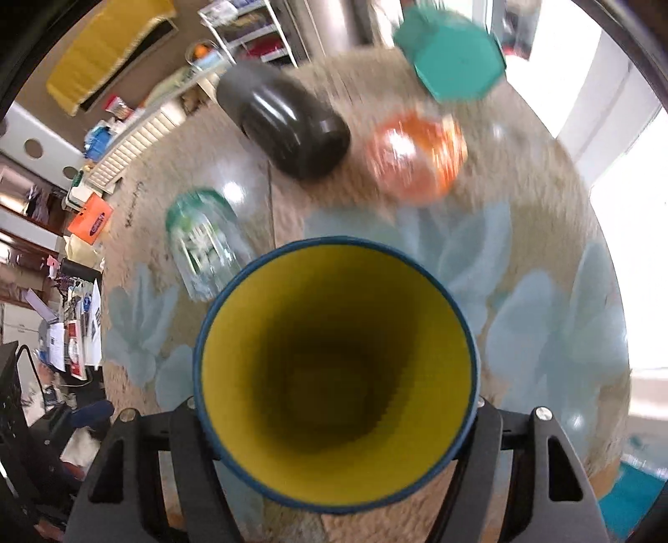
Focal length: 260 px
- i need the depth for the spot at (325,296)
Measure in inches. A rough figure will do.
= 4
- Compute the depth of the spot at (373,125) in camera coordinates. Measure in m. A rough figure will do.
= 0.21
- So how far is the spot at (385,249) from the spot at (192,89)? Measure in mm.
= 2054
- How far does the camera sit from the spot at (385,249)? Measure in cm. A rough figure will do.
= 7
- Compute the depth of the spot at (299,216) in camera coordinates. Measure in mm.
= 205
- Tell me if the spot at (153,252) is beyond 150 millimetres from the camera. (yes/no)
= yes
